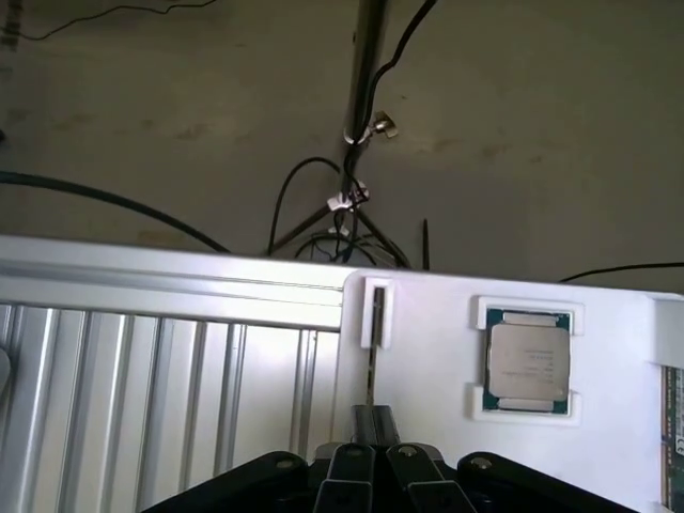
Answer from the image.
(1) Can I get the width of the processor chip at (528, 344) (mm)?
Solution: 43 mm.
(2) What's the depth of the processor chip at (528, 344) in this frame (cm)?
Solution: 21.8 cm.
